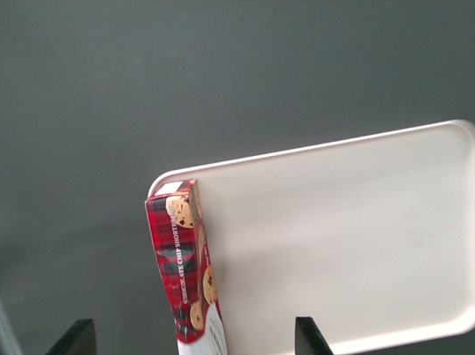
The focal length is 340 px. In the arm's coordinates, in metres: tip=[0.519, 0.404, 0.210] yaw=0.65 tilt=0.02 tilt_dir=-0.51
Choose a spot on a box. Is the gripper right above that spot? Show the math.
Box: at (188, 301)
Going straight down, the gripper lands at: (199, 264)
Gap right in the picture ≈ -0.007 m
Gap up in the picture ≈ -0.025 m
Picture right, in the arm's axes = (cos(yaw), sin(yaw)) = (cos(0.65), sin(0.65)) = (0.796, 0.605)
Picture up, in the arm's axes = (-sin(yaw), cos(yaw)) = (-0.605, 0.796)
Move = gap right × picture right + gap up × picture up = -0.007 × (0.796, 0.605) + (-0.025) × (-0.605, 0.796) = (0.010, -0.024) m
Target = tip + move = (0.519, 0.404) + (0.010, -0.024) = (0.529, 0.380) m
Length of the move = √(0.010² + (-0.024)²) = 0.026 m
Lined up (within 0.02 m)? 0.026 ≥ 0.02, so no
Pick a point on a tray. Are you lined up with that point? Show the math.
Tray: at (356, 250)
Going straight down, the gripper lands at: (199, 264)
Gap right in the picture ≈ 0.155 m
Gap up in the picture ≈ -0.025 m (as if seen from straight overhead; perspective puts the point's pixel above the landing spot)
Picture right, in the arm's axes = (cos(yaw), sin(yaw)) = (cos(0.65), sin(0.65)) = (0.796, 0.605)
Picture up, in the arm's axes = (-sin(yaw), cos(yaw)) = (-0.605, 0.796)
Move = gap right × picture right + gap up × picture up = 0.155 × (0.796, 0.605) + (-0.025) × (-0.605, 0.796) = (0.139, 0.074) m
Target = tip + move = (0.519, 0.404) + (0.139, 0.074) = (0.658, 0.478) m
Length of the move = √(0.139² + 0.074²) = 0.157 m
Lined up (within 0.02 m)? 0.157 ≥ 0.02, so no
